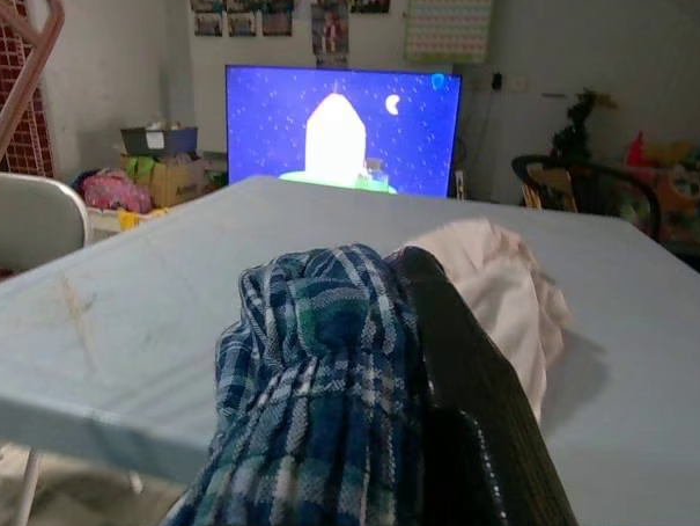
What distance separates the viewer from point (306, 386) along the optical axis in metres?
0.065

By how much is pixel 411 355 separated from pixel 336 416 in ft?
0.049

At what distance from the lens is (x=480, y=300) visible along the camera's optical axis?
1.161ft

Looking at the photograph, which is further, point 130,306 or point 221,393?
point 130,306

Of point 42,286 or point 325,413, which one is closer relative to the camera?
point 325,413

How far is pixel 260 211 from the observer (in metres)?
0.823

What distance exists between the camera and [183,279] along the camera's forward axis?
519 millimetres

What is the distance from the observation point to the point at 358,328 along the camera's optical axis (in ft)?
0.230

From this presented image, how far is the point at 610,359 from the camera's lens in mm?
410

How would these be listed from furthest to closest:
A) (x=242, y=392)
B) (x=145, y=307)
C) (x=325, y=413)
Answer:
(x=145, y=307), (x=242, y=392), (x=325, y=413)

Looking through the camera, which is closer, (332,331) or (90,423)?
(332,331)

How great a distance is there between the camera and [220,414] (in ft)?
0.265

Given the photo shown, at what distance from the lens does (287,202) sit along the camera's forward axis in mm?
884

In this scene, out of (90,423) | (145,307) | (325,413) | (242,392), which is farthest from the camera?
(145,307)

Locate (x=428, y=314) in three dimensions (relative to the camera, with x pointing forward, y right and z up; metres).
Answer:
(0.075, 0.012, -0.008)

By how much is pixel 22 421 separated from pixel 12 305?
6.92 inches

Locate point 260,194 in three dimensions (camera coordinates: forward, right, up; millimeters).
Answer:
(914, -175, 135)

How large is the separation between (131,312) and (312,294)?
420 millimetres

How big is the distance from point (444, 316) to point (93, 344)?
15.49 inches

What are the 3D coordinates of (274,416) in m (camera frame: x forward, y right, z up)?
(0.063, -0.010, -0.021)

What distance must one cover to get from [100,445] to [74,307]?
19.1 centimetres

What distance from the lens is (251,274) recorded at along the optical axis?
94 millimetres

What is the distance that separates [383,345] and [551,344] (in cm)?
33.5
